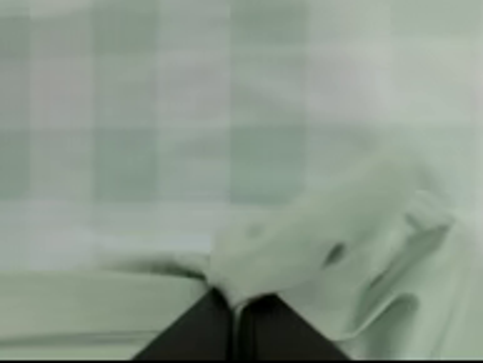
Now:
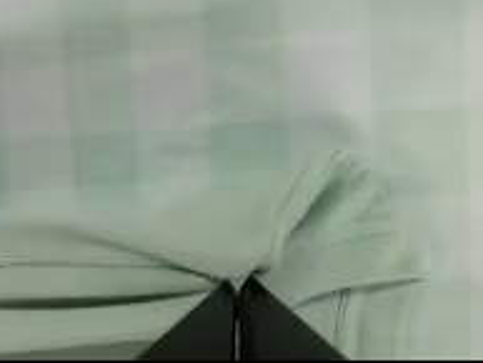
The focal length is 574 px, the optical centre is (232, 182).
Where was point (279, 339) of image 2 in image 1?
on the gripper
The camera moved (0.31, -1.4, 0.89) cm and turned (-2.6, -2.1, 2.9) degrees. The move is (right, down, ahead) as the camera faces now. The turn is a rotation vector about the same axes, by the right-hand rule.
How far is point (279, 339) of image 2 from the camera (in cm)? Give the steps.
Same point in image 1: it moves with the camera, so can't triangulate
Depth by eye ≈ 14.3 cm
